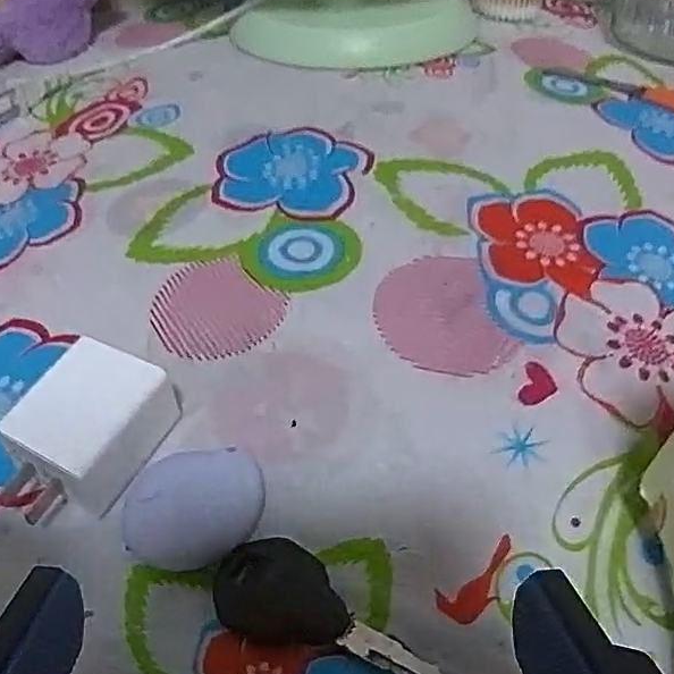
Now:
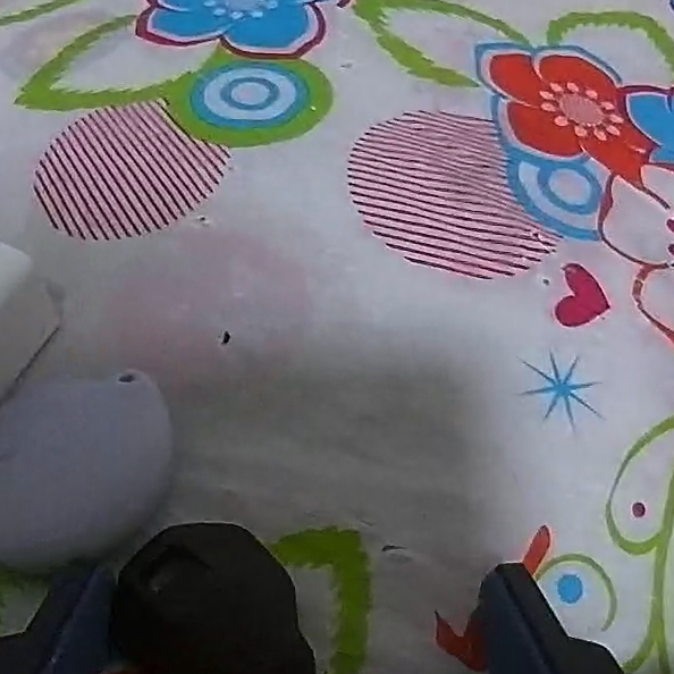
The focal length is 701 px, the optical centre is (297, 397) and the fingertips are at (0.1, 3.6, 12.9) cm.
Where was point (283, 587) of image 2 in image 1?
[320, 575]
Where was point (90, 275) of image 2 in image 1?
[197, 383]
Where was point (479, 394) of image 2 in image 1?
[462, 453]
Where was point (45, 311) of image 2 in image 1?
[172, 406]
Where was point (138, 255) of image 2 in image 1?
[230, 370]
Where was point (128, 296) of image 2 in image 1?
[225, 397]
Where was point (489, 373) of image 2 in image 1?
[469, 440]
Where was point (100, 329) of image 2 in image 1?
[208, 418]
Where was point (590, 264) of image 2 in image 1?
[545, 361]
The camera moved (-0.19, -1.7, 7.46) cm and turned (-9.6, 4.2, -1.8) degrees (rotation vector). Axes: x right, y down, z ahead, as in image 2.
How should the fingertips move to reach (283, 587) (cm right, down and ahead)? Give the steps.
In image 1: (320, 575)
Lens distortion: small
Corrected for the turn = (320, 575) rotated by (9.6, -4.2, 1.8) degrees = (265, 454)
Parallax in y = 454 - 587 = -133 px
Pixels from centre = 454 - 397 = 57 px
Depth = (focal length × move down - pixels from centre × move ahead) / parallax = (701 × (-1.7) - 57 × 7.46) / (-133) = (-1191.7 - 425.22) / (-133) = -1616.92 / (-133) = 12.2 cm
Right of the camera = (x - centre x) × depth / focal length = (283 - 297) × 12.2 / 701 = -0.2 cm
Down from the camera = (y - centre y) × depth / focal length = (587 - 397) × 12.2 / 701 = 3.3 cm
Offset = (right, down, depth) - fingertips = (-0.2, 3.3, 12.2) - (0.1, 3.6, 12.9) = (-0.3, -0.3, -0.7) cm
Between the fingers? yes
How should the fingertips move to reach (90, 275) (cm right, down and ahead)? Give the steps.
In image 1: (197, 383)
Lens distortion: too large to triangulate
Depth by eye ≈ 15.8 cm
Right of the camera ≈ -4.9 cm
Down from the camera ≈ -2.9 cm
Offset = (right, down, depth) - fingertips = (-4.9, -2.9, 15.8) - (0.1, 3.6, 12.9) = (-5.0, -6.5, 2.9) cm
Between the fingers? no
